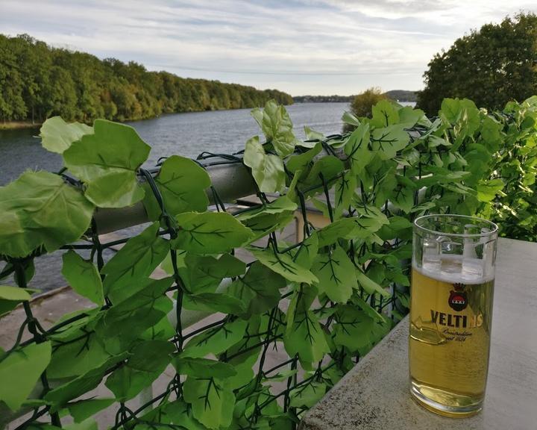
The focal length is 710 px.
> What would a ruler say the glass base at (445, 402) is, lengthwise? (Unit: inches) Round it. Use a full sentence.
The length of the glass base at (445, 402) is about 2 inches.
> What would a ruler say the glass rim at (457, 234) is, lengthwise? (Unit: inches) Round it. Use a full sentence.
The length of the glass rim at (457, 234) is about 3 inches.
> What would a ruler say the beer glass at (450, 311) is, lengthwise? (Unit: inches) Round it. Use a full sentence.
The length of the beer glass at (450, 311) is about 6 inches.
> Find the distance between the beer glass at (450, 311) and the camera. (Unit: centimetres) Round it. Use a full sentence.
The z-distance from the camera to the beer glass at (450, 311) is 56 centimetres.
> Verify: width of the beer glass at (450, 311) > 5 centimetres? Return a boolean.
true
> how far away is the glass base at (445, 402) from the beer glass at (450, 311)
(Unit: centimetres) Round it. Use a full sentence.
In the real scene, the beer glass at (450, 311) and the glass base at (445, 402) are separated by 8 centimetres, point to point.
